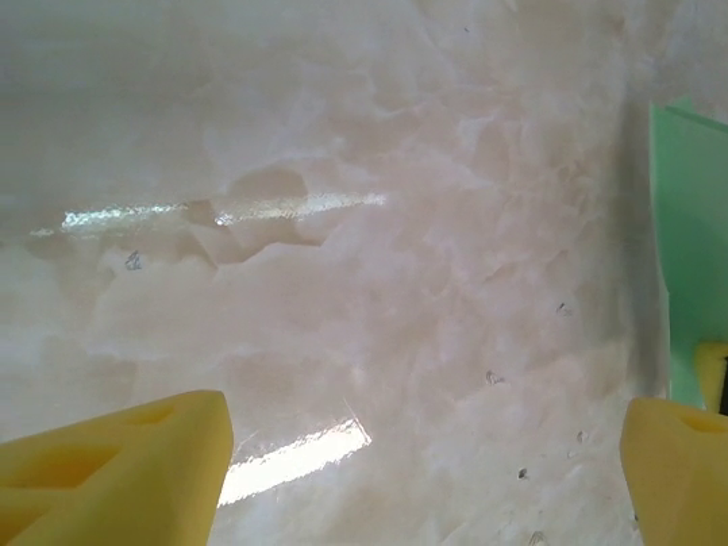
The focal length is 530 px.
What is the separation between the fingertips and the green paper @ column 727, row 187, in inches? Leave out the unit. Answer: 9.4
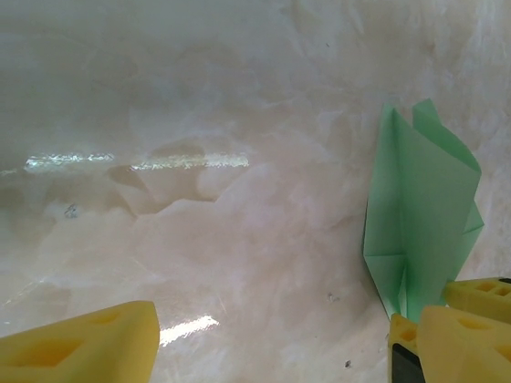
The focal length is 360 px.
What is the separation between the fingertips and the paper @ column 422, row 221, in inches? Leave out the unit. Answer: 6.8
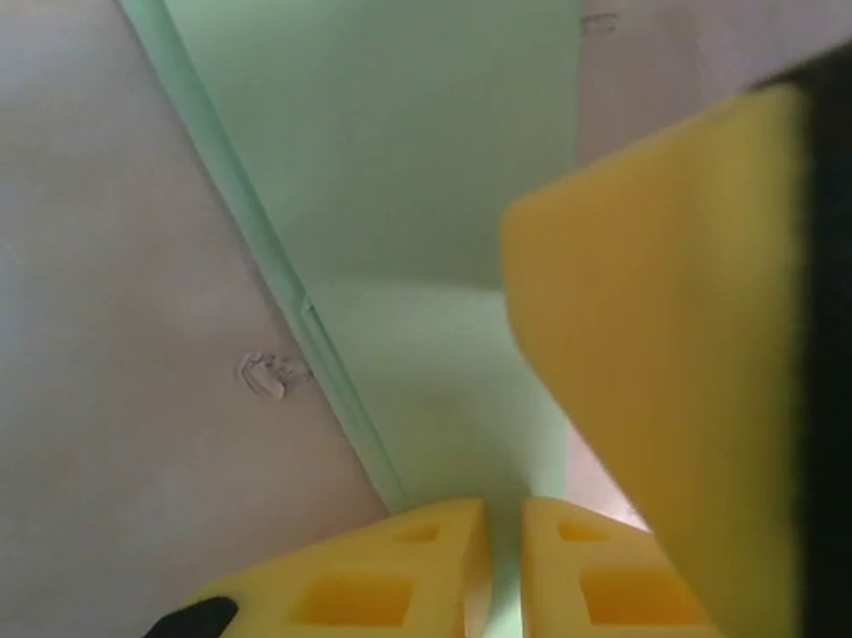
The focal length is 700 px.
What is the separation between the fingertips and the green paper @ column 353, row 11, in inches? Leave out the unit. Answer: 2.7
